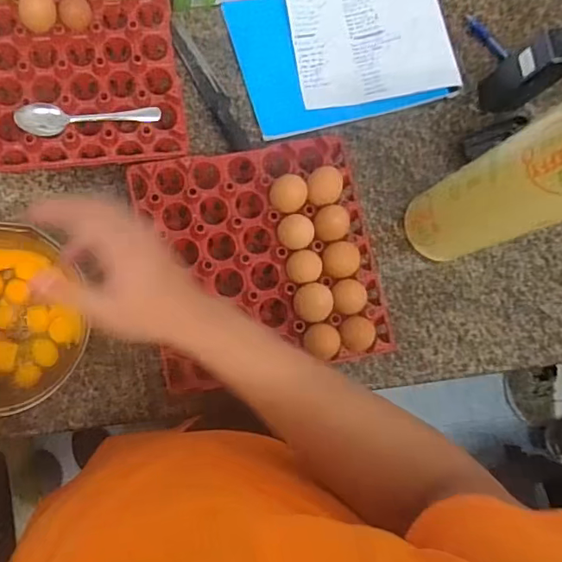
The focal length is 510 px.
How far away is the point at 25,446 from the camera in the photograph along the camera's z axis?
1.276 m

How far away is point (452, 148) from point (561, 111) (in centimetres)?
30.0

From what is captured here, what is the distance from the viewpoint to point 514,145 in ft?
1.794

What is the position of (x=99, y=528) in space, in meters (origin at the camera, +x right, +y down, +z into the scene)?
(-0.129, 0.175, 0.337)

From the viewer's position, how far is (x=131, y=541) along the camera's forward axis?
305 millimetres

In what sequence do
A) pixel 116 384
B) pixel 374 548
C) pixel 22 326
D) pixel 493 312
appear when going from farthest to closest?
pixel 493 312 → pixel 116 384 → pixel 22 326 → pixel 374 548

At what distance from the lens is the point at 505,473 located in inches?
65.04

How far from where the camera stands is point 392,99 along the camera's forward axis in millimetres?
770

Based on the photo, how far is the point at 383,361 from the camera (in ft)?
2.333

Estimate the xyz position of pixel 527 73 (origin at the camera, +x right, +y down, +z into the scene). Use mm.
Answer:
(305, -266, 730)

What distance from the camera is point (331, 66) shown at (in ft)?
2.479

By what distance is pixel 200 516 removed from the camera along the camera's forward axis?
0.313m

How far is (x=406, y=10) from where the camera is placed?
790 millimetres

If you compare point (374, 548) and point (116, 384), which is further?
point (116, 384)

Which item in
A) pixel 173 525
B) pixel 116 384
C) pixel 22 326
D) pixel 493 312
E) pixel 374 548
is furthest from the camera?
pixel 493 312

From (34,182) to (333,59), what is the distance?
45.4cm

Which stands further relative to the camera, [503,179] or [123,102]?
[123,102]

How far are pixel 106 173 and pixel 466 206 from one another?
0.444 meters

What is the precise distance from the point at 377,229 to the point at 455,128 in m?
0.203

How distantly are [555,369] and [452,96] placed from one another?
1216 mm

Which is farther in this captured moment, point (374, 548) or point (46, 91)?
point (46, 91)

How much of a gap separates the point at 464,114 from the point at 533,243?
212mm

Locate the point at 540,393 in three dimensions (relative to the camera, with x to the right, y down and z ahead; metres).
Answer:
(0.751, 0.342, 1.686)
